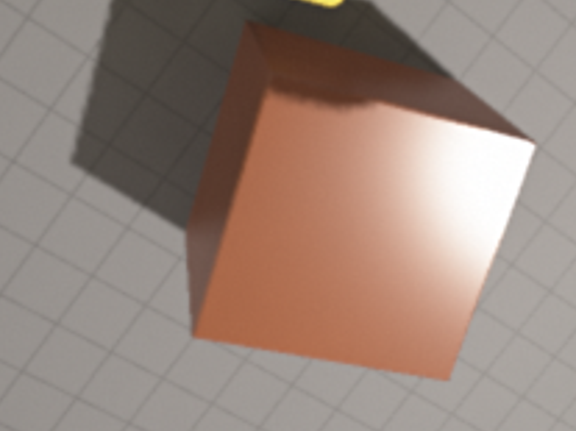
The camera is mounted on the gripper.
The estimated depth of the cube at (346,207) from the camera is 18.2 centimetres.
As the crow flies, the spot at pixel (385,285) to the cube at (346,207) is 1.9 centimetres.
In terms of distance to the camera, between the spot at pixel (416,387) and the spot at pixel (385,285) the larger belongs to the spot at pixel (416,387).
Seen from the camera, the spot at pixel (443,120) lies at a depth of 17.8 centimetres.
Measured from the camera, the farther of the spot at pixel (43,285) and the spot at pixel (496,237) is the spot at pixel (43,285).
